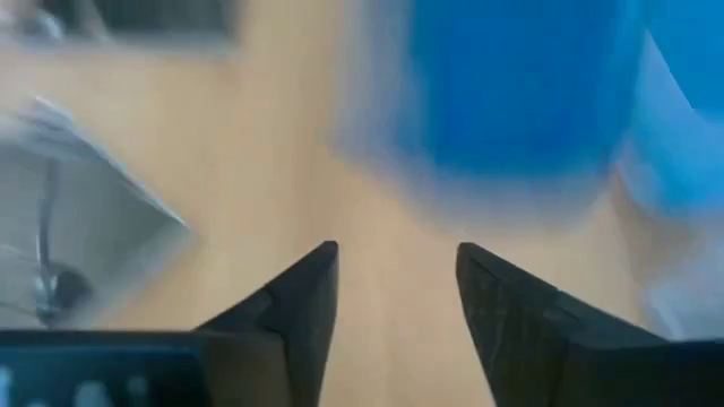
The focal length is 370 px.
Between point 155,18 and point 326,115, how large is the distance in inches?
5.88

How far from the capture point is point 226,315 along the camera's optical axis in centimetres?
6.4

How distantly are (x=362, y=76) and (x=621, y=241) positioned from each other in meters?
0.19

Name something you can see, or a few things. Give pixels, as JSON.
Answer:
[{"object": "blue case", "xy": [520, 91]}]

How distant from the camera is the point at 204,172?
0.692ft

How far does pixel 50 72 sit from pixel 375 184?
22.4 centimetres

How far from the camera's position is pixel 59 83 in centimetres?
23.3

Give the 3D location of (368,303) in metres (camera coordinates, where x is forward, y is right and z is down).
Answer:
(0.184, 0.004, 0.051)

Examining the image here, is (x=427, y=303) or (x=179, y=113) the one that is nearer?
(x=427, y=303)

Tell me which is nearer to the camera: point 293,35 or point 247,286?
point 247,286

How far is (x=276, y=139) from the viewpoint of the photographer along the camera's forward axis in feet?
0.73

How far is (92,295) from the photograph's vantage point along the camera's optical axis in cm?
17.6

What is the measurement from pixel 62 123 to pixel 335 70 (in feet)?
0.56

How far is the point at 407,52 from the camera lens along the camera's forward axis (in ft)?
0.86

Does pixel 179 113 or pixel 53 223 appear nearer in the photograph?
pixel 53 223

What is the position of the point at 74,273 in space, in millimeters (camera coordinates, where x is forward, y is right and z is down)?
(180, -142, 35)

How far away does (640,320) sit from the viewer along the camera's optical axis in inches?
7.42

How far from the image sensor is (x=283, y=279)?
79mm
